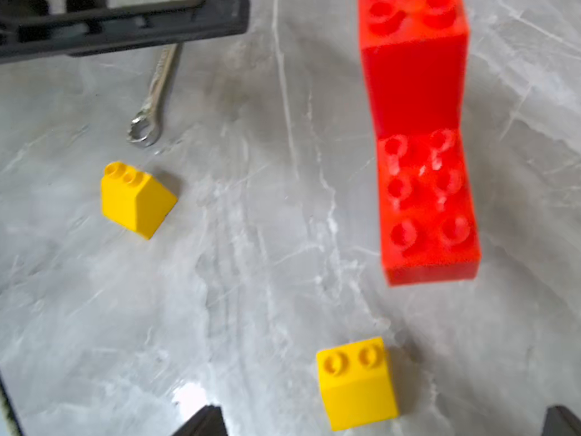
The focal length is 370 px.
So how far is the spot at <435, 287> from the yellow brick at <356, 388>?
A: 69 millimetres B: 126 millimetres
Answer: A
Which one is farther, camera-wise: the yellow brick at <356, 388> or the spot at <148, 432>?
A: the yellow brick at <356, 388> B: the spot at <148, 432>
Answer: B
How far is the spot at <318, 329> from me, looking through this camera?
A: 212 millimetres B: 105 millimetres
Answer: A
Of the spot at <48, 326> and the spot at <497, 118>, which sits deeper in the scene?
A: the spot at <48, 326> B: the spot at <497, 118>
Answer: A
